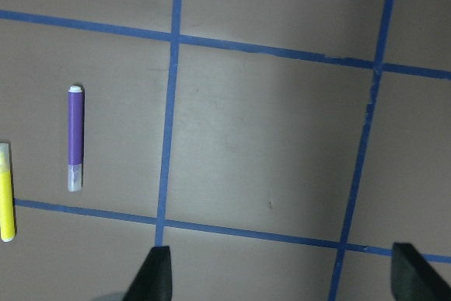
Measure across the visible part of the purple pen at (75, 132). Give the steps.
Real size: about 13.4 cm
Opposite edges: (75, 85), (75, 190)
Size in the image = 190 - 85 = 105 px
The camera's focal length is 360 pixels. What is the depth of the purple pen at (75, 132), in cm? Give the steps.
Depth = focal length * real size / size in the image = 360 * 13.4 / 105 = 45.9 cm
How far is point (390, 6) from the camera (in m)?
0.394
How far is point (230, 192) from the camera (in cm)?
45.1
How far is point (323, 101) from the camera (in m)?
0.421
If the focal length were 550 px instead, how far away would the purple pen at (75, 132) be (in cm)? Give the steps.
Depth = focal length * real size / size in the image = 550 * 13.4 / 105 = 70.2 cm
